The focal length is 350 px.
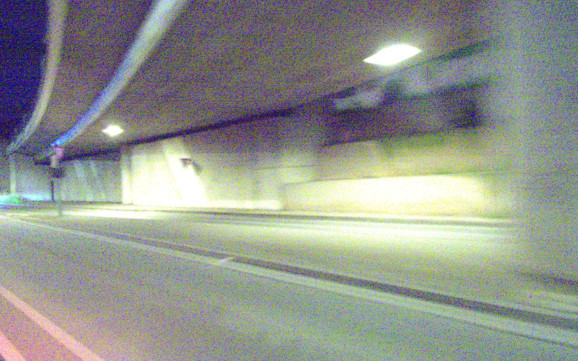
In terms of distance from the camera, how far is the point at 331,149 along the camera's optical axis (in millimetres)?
17450

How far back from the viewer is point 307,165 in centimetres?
1805

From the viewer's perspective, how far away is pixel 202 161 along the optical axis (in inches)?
841

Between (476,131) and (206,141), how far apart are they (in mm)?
14216

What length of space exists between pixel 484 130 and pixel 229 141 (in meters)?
12.5

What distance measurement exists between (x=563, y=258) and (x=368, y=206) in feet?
33.3

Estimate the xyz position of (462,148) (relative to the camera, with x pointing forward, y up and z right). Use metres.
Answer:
(13.91, 1.18, 6.66)

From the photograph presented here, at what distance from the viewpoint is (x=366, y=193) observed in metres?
15.0

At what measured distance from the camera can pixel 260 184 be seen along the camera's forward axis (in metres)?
18.7

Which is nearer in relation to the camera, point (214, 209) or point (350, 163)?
point (350, 163)

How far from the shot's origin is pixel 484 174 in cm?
1242

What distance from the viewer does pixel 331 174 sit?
17473 millimetres

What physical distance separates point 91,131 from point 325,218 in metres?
15.0

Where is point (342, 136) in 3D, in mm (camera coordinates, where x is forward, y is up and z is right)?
(18471, 2242, 2759)

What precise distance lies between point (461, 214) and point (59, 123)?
2347 cm

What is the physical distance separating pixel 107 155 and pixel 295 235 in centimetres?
3142

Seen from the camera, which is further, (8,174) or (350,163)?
(8,174)

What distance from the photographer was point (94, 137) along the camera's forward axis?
22.4 meters

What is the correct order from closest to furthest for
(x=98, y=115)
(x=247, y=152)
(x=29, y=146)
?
(x=98, y=115)
(x=247, y=152)
(x=29, y=146)

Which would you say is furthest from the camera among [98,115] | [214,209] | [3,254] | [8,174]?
[8,174]

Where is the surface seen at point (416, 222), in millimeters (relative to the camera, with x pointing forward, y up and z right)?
(12407, -1414, 4419)

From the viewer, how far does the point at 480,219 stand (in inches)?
462

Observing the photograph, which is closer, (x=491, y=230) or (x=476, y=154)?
(x=491, y=230)
